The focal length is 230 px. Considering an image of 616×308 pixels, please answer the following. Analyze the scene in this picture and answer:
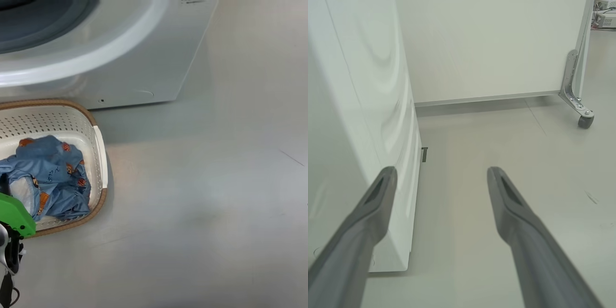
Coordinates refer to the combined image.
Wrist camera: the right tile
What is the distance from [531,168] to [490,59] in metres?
0.458

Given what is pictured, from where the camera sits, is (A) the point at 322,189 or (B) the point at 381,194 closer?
(B) the point at 381,194

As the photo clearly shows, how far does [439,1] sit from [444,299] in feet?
2.931

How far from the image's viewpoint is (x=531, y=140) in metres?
0.901

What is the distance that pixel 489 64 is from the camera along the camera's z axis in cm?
95.0

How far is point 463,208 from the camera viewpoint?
2.109ft

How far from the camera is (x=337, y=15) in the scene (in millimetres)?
241

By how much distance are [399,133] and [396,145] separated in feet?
0.182

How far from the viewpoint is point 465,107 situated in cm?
117.1

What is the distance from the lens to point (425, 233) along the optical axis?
22.76 inches

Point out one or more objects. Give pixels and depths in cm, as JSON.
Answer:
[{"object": "caster", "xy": [585, 121], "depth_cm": 92.6}, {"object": "white panel", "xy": [490, 40], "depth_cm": 89.6}]

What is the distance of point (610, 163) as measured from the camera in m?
0.773

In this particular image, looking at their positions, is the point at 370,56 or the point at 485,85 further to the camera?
the point at 485,85

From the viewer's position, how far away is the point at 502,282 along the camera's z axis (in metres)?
0.477

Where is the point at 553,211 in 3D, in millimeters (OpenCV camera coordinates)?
(236, 150, 628)

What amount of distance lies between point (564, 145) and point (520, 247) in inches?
33.86

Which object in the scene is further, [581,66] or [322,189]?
[581,66]

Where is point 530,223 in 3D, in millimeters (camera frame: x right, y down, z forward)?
(23, 24, 81)
